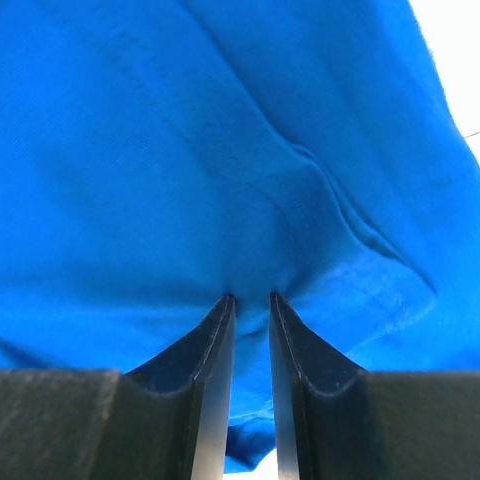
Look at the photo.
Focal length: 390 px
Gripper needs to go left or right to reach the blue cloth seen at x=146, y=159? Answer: left
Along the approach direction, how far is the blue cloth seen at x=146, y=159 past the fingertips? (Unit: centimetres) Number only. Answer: 0.7
